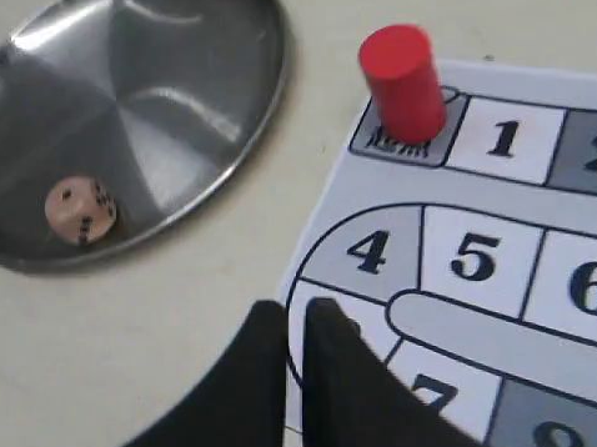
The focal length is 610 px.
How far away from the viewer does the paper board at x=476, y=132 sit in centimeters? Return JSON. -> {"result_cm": 32.7}
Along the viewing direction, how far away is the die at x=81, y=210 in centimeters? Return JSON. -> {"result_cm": 32.8}
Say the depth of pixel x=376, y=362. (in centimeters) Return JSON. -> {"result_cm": 9.2}
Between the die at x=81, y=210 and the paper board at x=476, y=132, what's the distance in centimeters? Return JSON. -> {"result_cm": 21.4}
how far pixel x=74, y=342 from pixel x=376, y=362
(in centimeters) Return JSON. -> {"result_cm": 27.7}
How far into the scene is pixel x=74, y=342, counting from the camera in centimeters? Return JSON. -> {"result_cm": 33.1}
